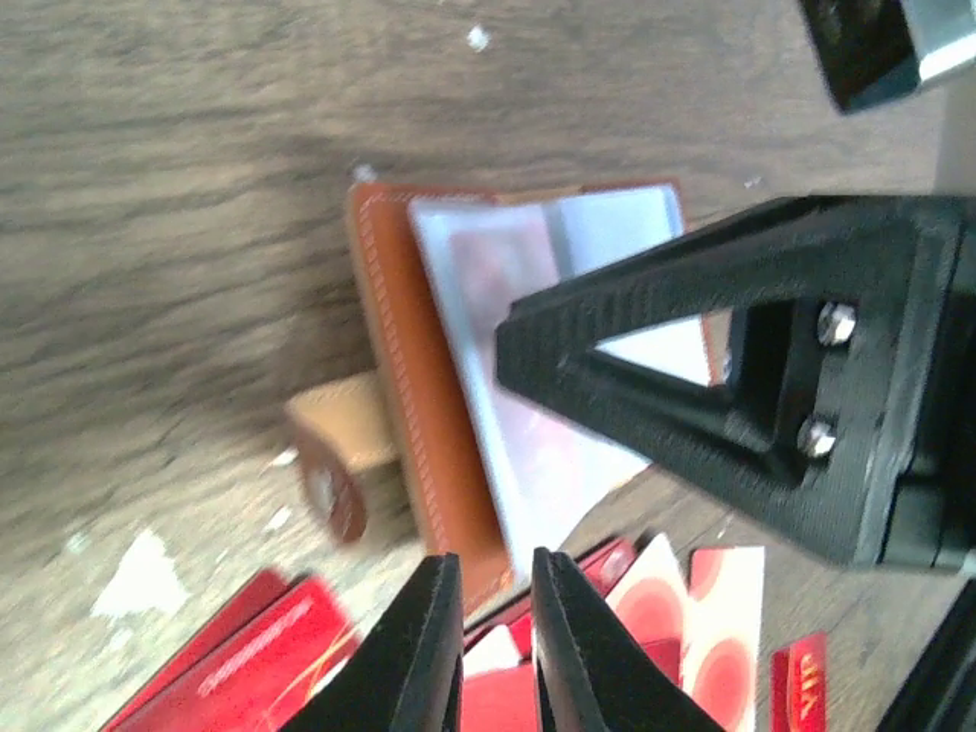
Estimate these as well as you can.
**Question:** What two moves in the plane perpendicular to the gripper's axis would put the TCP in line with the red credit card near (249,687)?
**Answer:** Left: 5.7 centimetres and down: 5.2 centimetres.

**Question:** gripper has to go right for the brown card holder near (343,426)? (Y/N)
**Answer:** N.

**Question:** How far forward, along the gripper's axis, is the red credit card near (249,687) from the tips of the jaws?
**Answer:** 2.1 centimetres.

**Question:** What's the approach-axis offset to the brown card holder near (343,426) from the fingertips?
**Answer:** 4.6 centimetres.

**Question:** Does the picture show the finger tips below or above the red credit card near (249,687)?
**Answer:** Above.

